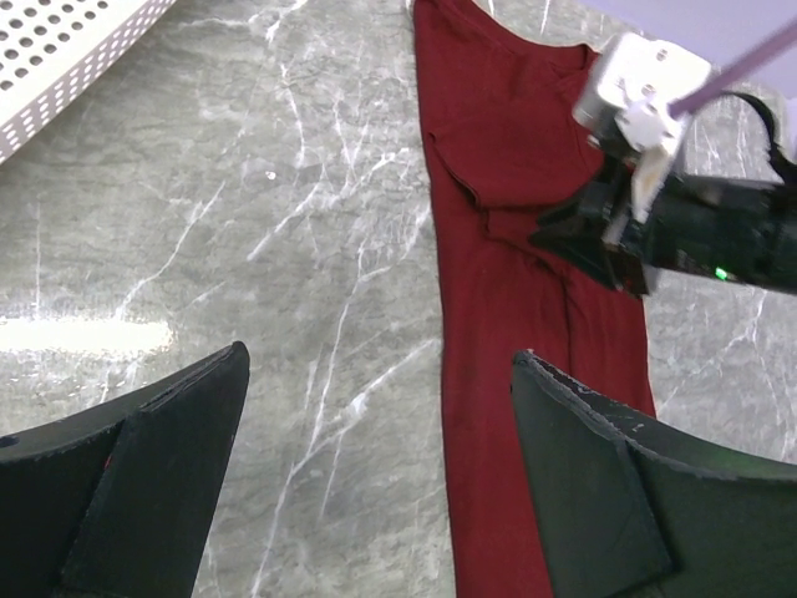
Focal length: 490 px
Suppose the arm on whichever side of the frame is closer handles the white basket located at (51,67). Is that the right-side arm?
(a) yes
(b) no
(b)

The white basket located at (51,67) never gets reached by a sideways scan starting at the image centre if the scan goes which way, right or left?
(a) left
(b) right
(b)

